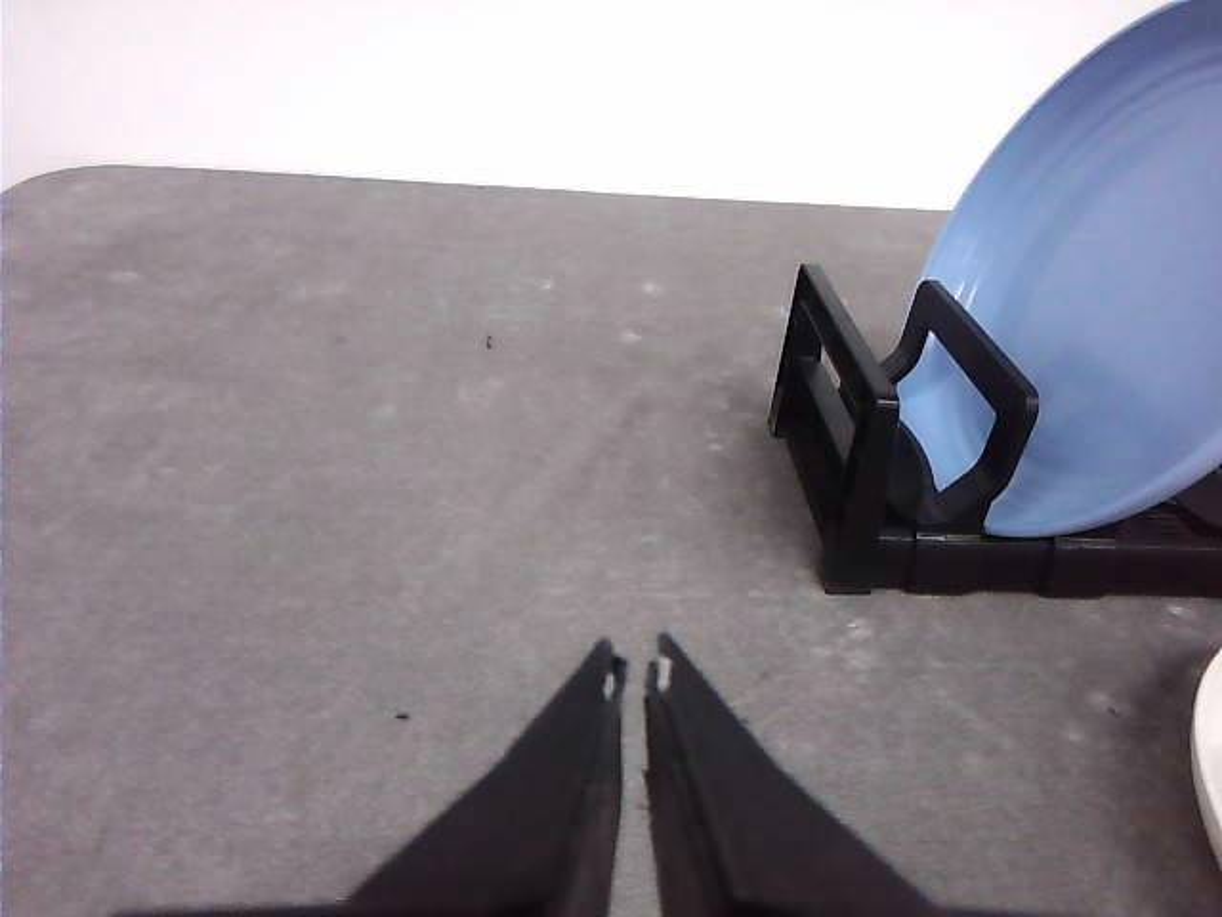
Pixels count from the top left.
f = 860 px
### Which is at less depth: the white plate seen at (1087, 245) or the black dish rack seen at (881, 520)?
the black dish rack

